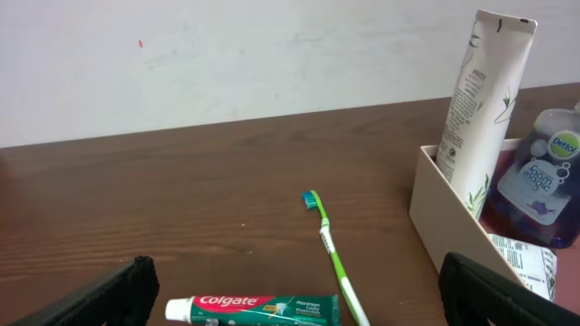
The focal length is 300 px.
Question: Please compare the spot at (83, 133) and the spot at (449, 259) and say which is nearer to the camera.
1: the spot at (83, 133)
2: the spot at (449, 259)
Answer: 2

